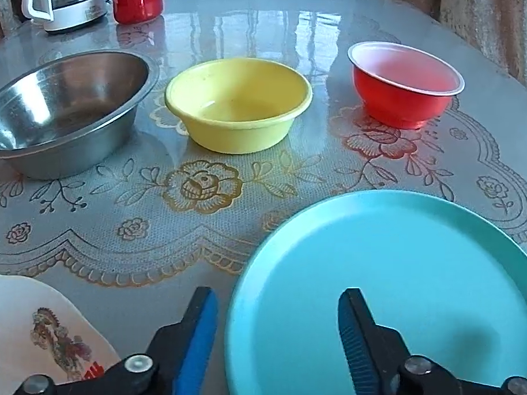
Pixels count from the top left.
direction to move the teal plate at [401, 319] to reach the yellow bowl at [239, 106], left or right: left
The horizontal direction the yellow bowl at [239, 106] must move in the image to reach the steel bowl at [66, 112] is left.
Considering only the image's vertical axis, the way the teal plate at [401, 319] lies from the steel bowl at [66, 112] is down.
